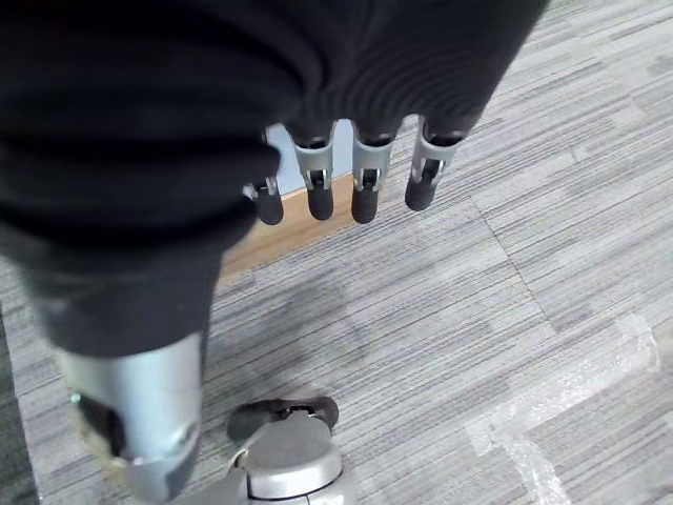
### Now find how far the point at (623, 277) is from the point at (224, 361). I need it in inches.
27.5 in.

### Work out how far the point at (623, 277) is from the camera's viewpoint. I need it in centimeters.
57.1 cm.

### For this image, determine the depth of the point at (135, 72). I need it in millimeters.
43 mm.

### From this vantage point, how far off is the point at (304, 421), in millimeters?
364 mm.

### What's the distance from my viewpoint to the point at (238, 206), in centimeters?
6.9 cm.

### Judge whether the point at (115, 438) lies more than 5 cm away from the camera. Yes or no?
Yes.

